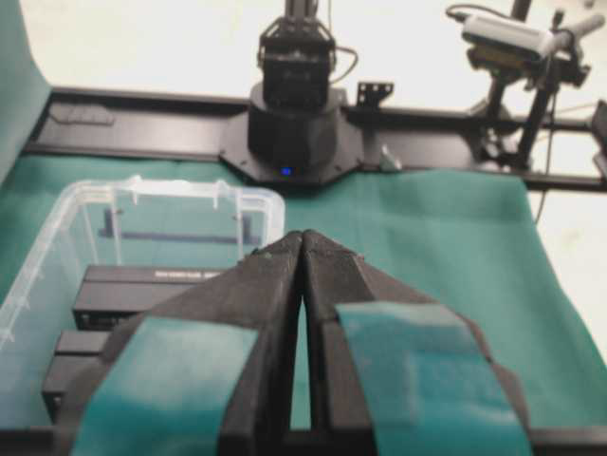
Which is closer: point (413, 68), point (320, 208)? point (320, 208)
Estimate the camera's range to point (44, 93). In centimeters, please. 90.8
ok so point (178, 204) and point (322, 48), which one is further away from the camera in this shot point (322, 48)
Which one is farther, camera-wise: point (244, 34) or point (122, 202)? point (244, 34)
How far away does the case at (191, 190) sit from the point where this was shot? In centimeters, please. 54.9
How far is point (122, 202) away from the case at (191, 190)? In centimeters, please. 6.2
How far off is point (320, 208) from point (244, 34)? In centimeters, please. 185.1
